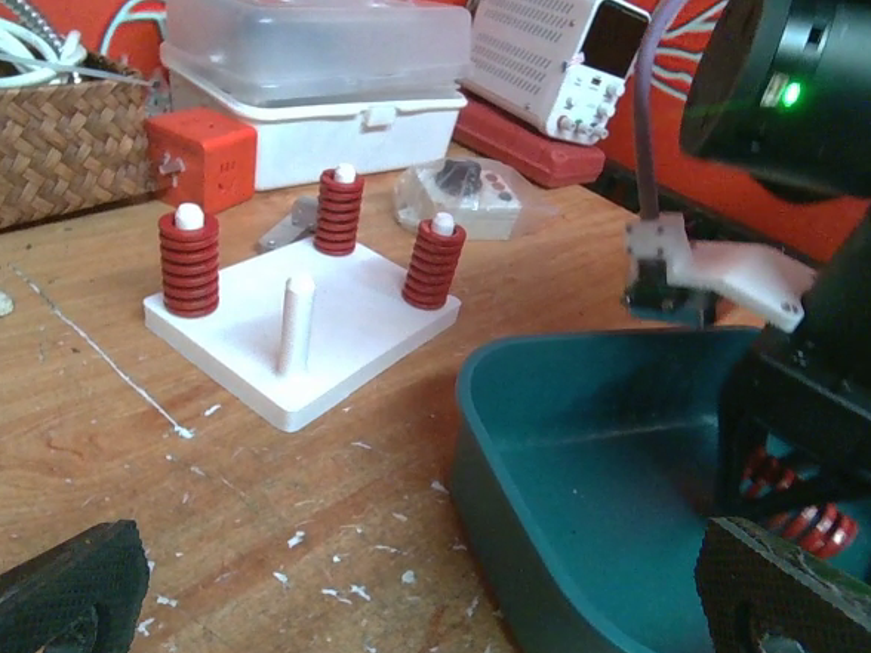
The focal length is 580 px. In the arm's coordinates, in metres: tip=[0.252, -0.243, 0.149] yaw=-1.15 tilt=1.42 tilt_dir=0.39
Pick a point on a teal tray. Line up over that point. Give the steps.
Teal tray: pixel (525, 427)
Spot straight below the gripper: below the picture
Gap right in the picture ≈ 0.078 m
Gap up in the picture ≈ 0.165 m
Picture right, in the arm's axes = (cos(yaw), sin(yaw)) = (cos(-1.15), sin(-1.15)) = (0.408, -0.913)
Picture up, in the arm's axes = (-sin(yaw), cos(yaw)) = (0.913, 0.408)
Move = gap right × picture right + gap up × picture up = 0.078 × (0.408, -0.913) + 0.165 × (0.913, 0.408) = (0.182, -0.004) m
Target = tip + move = (0.252, -0.243) + (0.182, -0.004) = (0.434, -0.247) m
Distance to move = √(0.182² + (-0.004)²) = 0.182 m
Lined up to begin with (within 0.02 m)? 0.182 ≥ 0.02, so no
